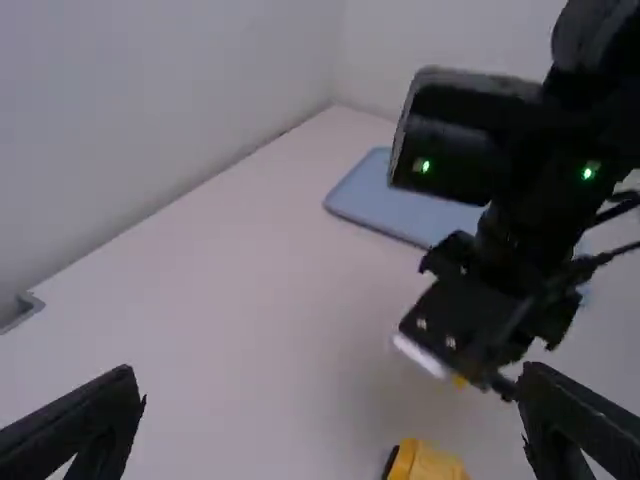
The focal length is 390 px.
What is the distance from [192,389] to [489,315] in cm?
25.1

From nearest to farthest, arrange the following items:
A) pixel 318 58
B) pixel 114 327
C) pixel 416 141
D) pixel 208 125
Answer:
pixel 416 141
pixel 114 327
pixel 208 125
pixel 318 58

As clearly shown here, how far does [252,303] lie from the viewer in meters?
0.42

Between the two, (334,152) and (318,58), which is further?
(318,58)

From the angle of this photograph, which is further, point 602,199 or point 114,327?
point 114,327

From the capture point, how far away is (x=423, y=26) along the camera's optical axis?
0.80 m

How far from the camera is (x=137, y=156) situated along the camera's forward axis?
0.48 m

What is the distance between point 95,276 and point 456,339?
38.1 centimetres

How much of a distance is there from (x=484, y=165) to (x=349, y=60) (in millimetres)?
806

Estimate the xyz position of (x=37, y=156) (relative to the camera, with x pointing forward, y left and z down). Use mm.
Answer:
(374, 282, -85)

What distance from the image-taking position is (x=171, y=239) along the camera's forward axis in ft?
1.59

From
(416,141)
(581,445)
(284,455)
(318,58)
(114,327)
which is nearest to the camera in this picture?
(581,445)

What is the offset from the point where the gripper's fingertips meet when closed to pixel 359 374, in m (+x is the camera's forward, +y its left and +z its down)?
(0.278, -0.029, 0.090)

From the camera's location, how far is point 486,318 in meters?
0.23

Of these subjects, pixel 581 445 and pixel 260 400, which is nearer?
pixel 581 445

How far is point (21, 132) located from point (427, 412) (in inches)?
17.68

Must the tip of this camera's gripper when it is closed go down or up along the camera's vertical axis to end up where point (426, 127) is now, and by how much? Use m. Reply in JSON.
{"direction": "up", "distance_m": 0.092}

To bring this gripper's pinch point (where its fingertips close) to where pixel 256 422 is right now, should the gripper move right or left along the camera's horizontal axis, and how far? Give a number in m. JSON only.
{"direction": "left", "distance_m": 0.060}

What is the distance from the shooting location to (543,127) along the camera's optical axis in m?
0.19

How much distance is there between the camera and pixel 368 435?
0.33m

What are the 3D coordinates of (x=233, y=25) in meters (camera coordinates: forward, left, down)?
(0.556, 0.137, -0.314)

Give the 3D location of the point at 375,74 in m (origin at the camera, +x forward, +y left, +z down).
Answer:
(0.898, -0.108, -0.391)

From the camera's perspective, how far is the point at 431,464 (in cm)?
27.6

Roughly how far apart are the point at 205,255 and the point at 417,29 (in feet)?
2.17

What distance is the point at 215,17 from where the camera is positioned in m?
0.52

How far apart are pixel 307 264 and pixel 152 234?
19.8 cm

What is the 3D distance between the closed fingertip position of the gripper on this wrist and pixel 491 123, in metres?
0.16
